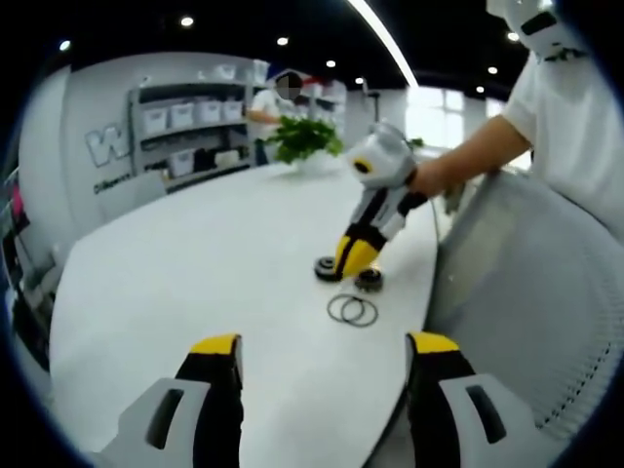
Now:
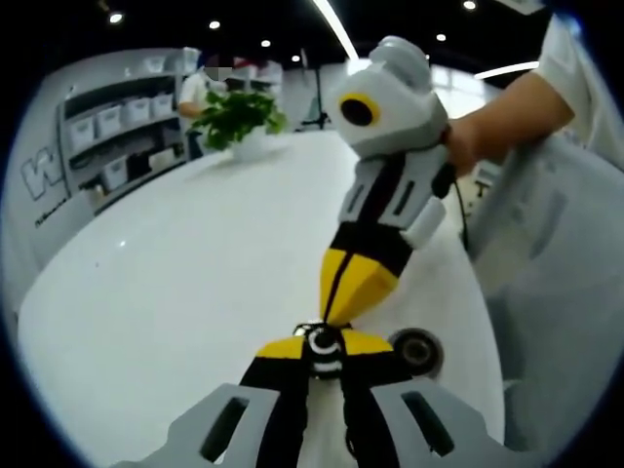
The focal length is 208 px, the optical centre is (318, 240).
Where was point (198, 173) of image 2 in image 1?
[264, 178]
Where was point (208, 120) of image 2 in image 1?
[279, 138]
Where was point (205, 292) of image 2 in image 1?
[276, 245]
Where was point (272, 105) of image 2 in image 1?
[333, 134]
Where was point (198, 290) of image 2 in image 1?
[271, 243]
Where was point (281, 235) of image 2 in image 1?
[324, 226]
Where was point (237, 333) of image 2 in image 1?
[291, 261]
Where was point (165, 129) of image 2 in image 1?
[231, 131]
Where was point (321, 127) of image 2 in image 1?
hidden
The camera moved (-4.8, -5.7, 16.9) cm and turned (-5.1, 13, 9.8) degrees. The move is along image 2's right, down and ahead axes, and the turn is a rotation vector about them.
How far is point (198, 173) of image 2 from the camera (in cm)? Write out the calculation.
Same point in image 1: (264, 178)
Lens distortion: too large to triangulate
Depth ≈ 69.7 cm
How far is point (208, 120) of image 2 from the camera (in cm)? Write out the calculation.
Same point in image 1: (279, 138)
Lens distortion: too large to triangulate
Depth ≈ 56.0 cm
